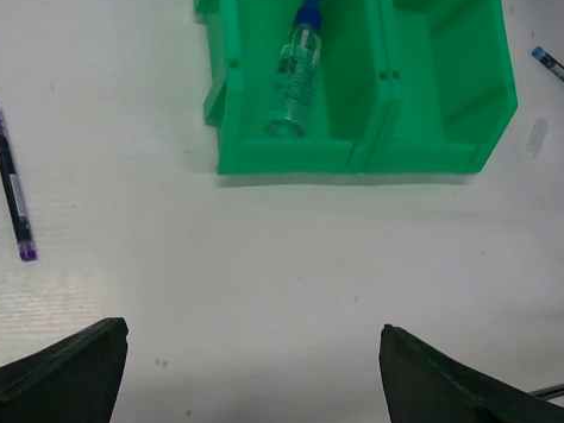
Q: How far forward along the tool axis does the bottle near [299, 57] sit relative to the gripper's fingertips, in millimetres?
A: 296
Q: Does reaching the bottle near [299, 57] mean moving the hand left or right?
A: right
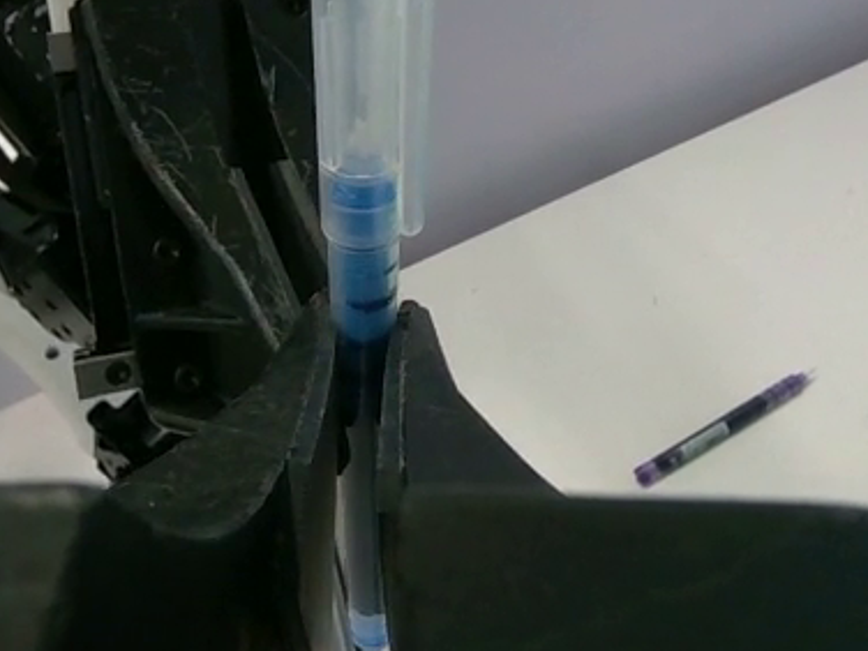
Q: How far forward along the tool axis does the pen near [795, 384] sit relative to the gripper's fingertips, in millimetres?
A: 177
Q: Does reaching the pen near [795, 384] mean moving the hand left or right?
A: right
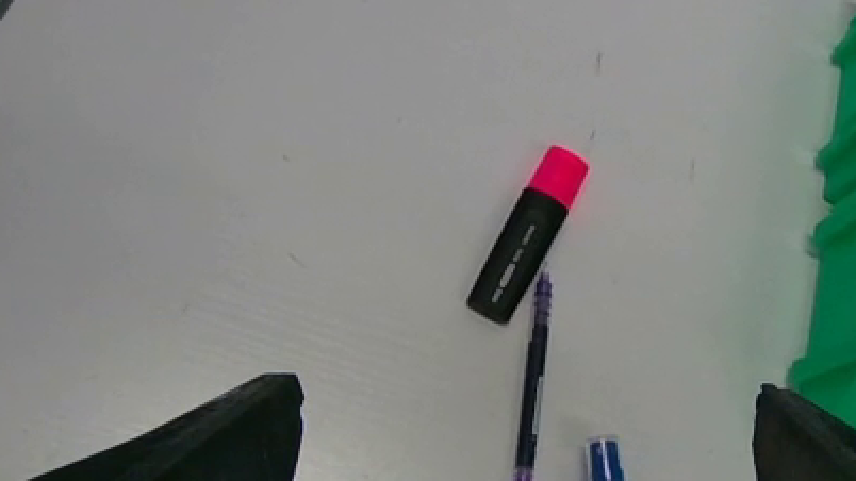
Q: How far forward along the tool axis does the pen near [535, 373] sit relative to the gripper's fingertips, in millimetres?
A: 158
